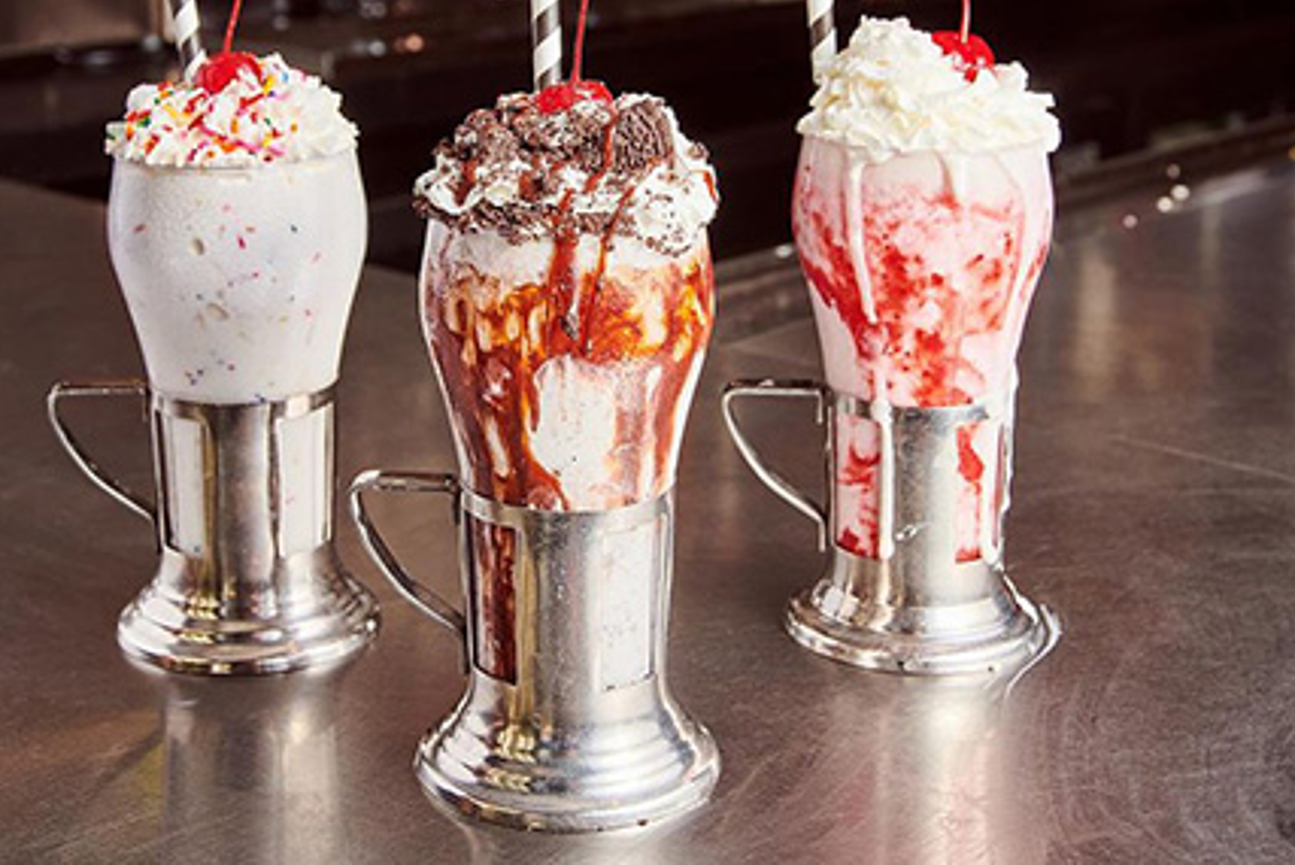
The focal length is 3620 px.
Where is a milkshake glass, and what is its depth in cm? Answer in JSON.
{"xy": [565, 450], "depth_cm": 105.9}
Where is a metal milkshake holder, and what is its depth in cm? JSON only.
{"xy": [556, 663], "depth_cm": 108.5}
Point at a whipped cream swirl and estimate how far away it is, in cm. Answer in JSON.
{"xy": [574, 174], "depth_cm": 104.3}
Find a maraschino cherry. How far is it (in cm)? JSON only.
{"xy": [577, 83], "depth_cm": 107.3}
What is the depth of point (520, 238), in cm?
104.2
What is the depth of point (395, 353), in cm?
157.7
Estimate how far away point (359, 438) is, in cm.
142.7
